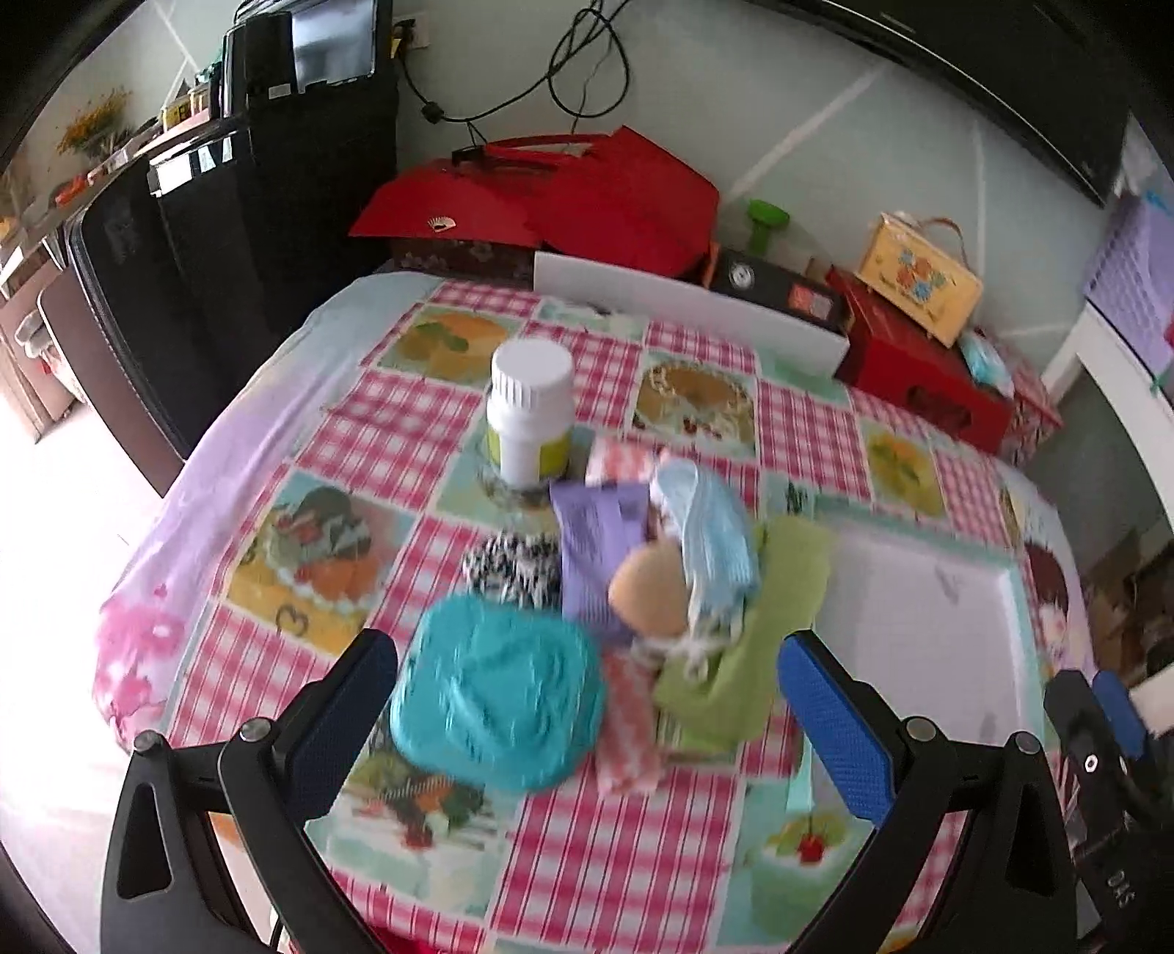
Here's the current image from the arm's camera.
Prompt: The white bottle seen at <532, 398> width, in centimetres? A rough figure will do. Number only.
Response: 5

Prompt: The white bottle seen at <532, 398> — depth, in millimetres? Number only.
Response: 249

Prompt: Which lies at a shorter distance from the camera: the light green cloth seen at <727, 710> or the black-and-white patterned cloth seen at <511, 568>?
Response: light green cloth

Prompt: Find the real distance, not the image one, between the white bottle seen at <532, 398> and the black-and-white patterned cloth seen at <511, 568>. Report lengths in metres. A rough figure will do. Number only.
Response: 0.10

